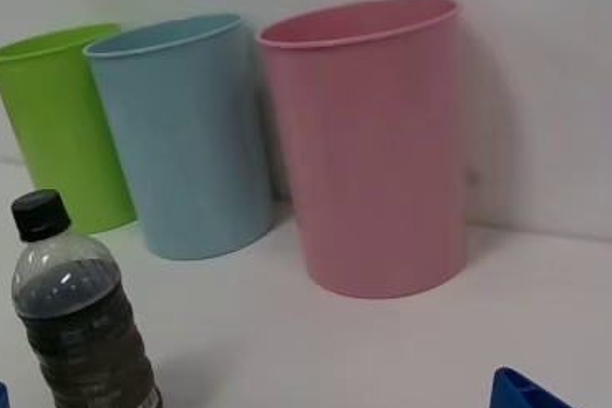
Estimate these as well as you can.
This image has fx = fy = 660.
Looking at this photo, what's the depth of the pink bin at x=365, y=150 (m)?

about 0.500 meters

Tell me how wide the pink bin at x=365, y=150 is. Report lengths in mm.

about 153 millimeters

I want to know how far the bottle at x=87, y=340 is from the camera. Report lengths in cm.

about 40.0 centimeters

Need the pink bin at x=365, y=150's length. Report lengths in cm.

about 26.5 centimeters

